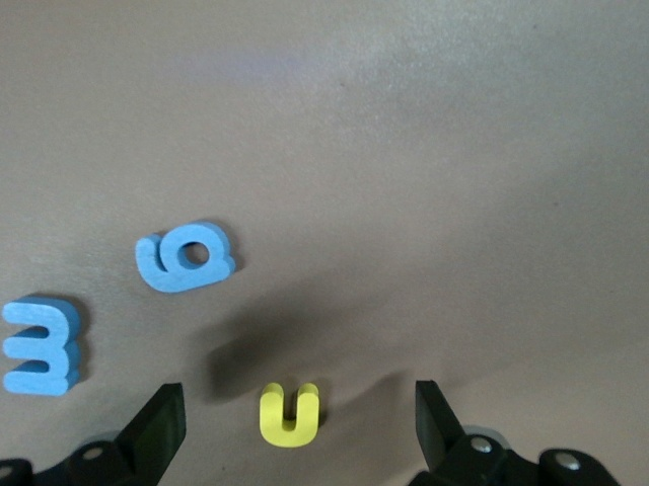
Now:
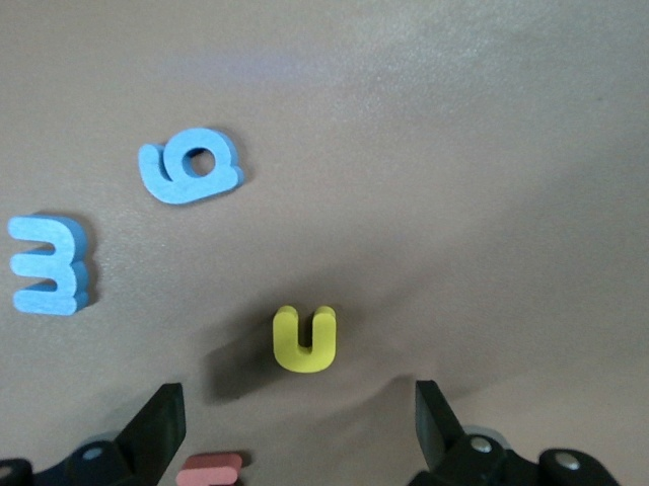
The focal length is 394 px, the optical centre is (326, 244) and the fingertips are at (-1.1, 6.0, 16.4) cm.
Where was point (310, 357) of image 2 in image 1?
[294, 432]
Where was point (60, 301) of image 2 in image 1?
[51, 381]
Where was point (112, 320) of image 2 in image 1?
[102, 395]
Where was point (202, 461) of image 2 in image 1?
out of view
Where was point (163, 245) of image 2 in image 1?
[156, 326]
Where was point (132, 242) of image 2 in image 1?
[125, 323]
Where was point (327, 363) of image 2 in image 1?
[310, 437]
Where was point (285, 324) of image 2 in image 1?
[271, 404]
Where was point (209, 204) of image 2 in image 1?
[202, 291]
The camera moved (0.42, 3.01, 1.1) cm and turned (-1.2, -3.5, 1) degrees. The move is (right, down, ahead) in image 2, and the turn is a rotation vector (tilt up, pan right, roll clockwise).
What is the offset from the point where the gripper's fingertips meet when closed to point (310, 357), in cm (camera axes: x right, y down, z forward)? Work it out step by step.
Match in image 1: (294, 432)
Lens distortion: small
With the camera's turn undone = (294, 432) rotated by (1.2, 3.5, -1) degrees = (321, 422)
Parallax in y = 422 - 357 = 65 px
Pixels from centre = 422 - 244 = 178 px
Depth = (focal length * move down - pixels from centre * move ahead) / parallax = (394 * 3.01 - 178 * 1.1) / 65 = (1185.94 - 195.8) / 65 = 990.14 / 65 = 15.2 cm
Right of the camera = (x - centre x) * depth / focal length = (310 - 326) * 15.2 / 394 = -0.6 cm
Down from the camera = (y - centre y) * depth / focal length = (357 - 244) * 15.2 / 394 = 4.4 cm
Offset = (right, down, depth) - fingertips = (-0.6, 4.4, 15.2) - (-1.1, 6.0, 16.4) = (0.5, -1.6, -1.2) cm
Between the fingers? maybe
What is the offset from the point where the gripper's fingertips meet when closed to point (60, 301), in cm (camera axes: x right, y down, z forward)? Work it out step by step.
Match in image 1: (51, 381)
Lens distortion: small
With the camera's turn undone = (51, 381) rotated by (1.2, 3.5, -1) degrees = (89, 371)
Parallax in y = 371 - 301 = 70 px
Pixels from centre = 371 - 244 = 127 px
Depth = (focal length * move down - pixels from centre * move ahead) / parallax = (394 * 3.01 - 127 * 1.1) / 70 = (1185.94 - 139.7) / 70 = 1046.24 / 70 = 14.9 cm
Right of the camera ~ -10.2 cm
Down from the camera ~ 2.2 cm
Offset = (right, down, depth) - fingertips = (-10.2, 2.2, 14.9) - (-1.1, 6.0, 16.4) = (-9.1, -3.8, -1.5) cm
Between the fingers? no
